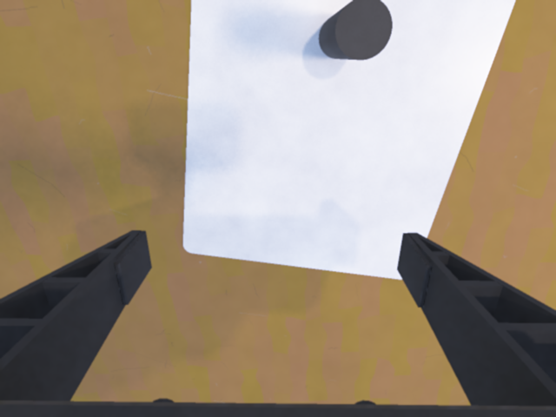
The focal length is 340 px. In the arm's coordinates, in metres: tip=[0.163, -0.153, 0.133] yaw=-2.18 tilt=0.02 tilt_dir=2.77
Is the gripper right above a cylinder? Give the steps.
Cylinder: at (357, 30)
Going straight down, the gripper lands at: (276, 162)
Gap right in the picture: about 0.038 m
Gap up in the picture: about 0.085 m
Picture right, in the arm's axes = (cos(yaw), sin(yaw)) = (cos(-2.18), sin(-2.18)) = (-0.572, -0.820)
Picture up, in the arm's axes = (-sin(yaw), cos(yaw)) = (0.820, -0.572)
Move = gap right * picture right + gap up * picture up = 0.038 * (-0.572, -0.820) + 0.085 * (0.820, -0.572) = (0.048, -0.080) m
Goal = tip + move = (0.163, -0.153) + (0.048, -0.080) = (0.211, -0.233) m
Distance to move = sqrt(0.048^2 + (-0.080)^2) = 0.093 m
Lined up (within 0.02 m)? 0.093 >= 0.02, so no
